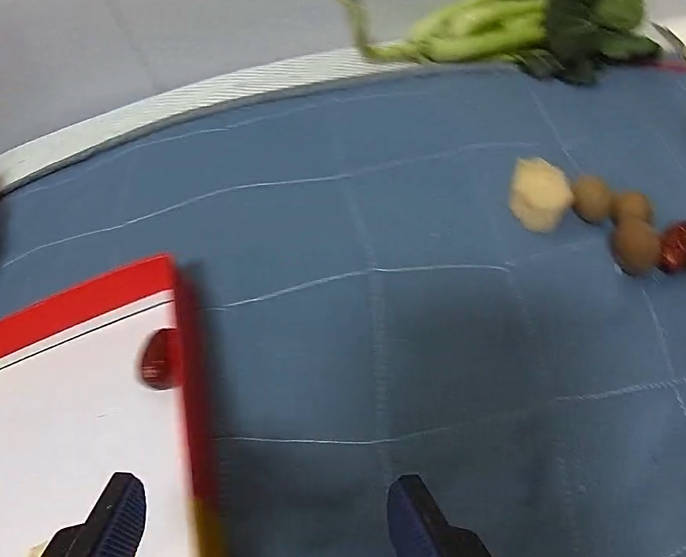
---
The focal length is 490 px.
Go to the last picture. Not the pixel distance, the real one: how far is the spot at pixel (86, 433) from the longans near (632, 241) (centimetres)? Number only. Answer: 25
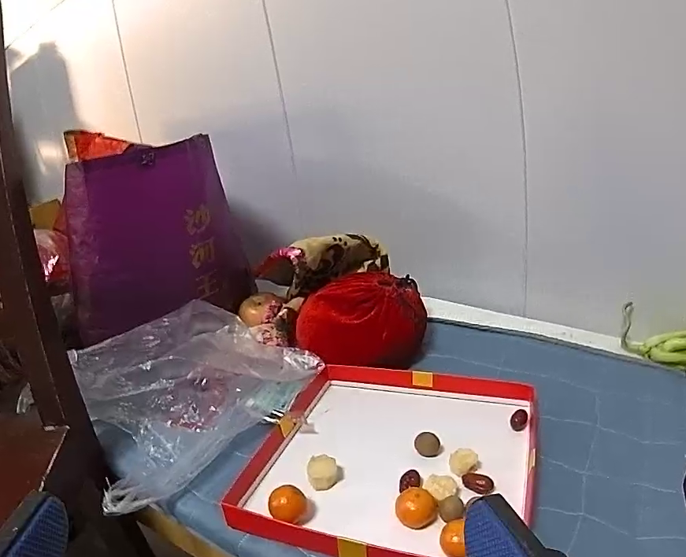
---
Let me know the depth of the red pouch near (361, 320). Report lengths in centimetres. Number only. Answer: 59
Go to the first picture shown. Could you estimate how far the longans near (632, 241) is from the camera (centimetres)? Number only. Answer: 18
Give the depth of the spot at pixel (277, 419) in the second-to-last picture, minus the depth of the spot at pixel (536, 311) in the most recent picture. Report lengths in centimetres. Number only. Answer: -51
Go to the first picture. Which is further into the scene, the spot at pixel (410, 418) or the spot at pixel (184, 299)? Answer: spot at pixel (184, 299)
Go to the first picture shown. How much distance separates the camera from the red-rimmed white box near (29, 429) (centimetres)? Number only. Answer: 18
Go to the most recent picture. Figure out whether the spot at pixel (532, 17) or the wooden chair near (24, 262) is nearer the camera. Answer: wooden chair near (24, 262)
